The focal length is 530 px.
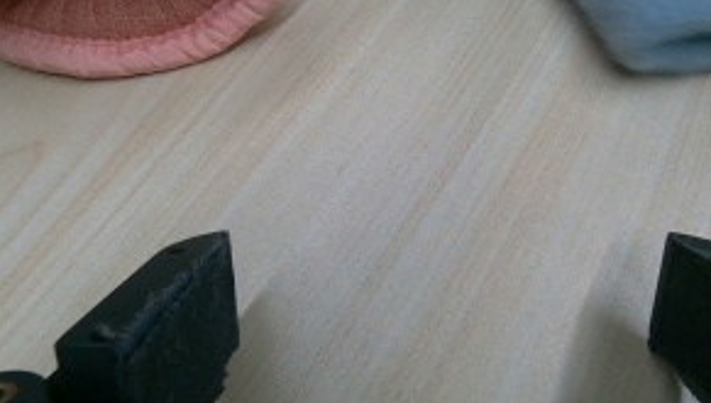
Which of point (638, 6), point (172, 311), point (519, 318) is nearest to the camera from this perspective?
point (172, 311)

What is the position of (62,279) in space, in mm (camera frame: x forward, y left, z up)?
(113, 60, -16)

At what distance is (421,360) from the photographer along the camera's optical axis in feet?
0.325

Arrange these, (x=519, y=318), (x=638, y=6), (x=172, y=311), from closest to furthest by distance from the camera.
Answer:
(x=172, y=311) → (x=519, y=318) → (x=638, y=6)

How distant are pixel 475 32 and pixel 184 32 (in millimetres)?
75

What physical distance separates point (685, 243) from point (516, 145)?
0.052m

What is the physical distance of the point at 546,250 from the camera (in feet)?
0.358

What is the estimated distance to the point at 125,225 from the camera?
0.119m

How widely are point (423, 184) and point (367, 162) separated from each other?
0.046ft

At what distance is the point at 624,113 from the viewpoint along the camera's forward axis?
4.97 inches

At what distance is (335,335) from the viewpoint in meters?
0.103

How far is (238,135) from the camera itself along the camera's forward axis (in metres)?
0.130

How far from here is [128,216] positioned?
12.0 centimetres

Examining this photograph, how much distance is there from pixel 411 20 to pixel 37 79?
0.097m

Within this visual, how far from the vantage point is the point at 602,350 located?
9.8 cm

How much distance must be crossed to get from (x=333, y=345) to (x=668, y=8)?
10.8 cm

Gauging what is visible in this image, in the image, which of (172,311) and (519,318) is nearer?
(172,311)

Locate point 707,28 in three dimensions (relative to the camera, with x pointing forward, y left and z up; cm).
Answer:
(12.1, -8.3, 4.1)

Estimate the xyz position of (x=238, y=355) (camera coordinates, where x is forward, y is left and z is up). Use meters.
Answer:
(0.102, 0.022, -0.030)

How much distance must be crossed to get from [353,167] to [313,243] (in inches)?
0.82

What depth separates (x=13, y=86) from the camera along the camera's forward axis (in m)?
0.141

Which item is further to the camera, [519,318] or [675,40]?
[675,40]

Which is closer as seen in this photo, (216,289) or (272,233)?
(216,289)
